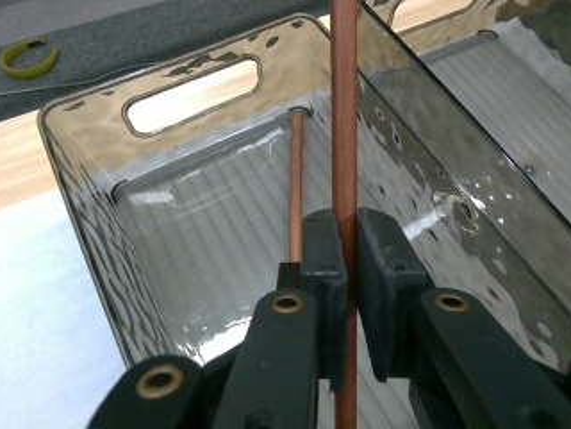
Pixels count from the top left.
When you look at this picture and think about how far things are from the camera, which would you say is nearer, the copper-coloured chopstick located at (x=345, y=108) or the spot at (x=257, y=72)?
It's the copper-coloured chopstick located at (x=345, y=108).

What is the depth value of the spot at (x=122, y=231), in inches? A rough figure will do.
It's about 10 in away.

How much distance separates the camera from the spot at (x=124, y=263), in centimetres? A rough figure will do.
The spot at (x=124, y=263) sits about 21 cm away.

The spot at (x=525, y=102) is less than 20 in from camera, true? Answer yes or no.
Yes.

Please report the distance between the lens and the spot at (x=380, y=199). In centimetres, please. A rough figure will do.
Depth: 24 cm.

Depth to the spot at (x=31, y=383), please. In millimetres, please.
It's roughly 208 mm from the lens.

